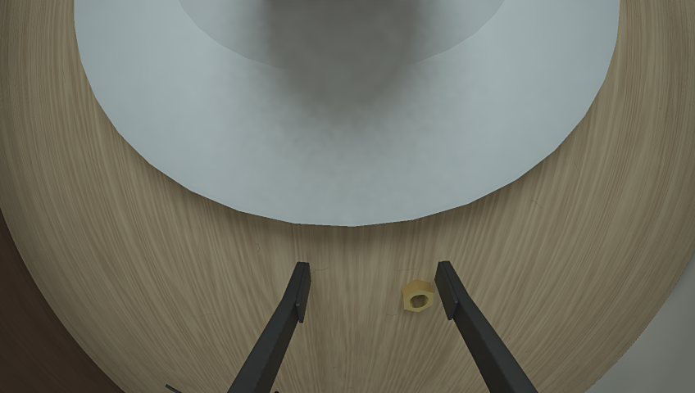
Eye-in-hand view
**Out of the nut at (420, 300) and the surface at (283, 375), which one is the farther away?**
The surface at (283, 375)

**Compute the depth of the surface at (170, 42) in camera coordinates.**
0.080 m

**Depth of the surface at (72, 232) from the viewer?**
0.133 m

**closer to camera: the surface at (506, 203) or the surface at (569, 373)?**
The surface at (506, 203)

**What is the depth value of the surface at (219, 83)?**
0.089 m

**From this vantage point, how far off is the surface at (123, 293)?**
0.156 m

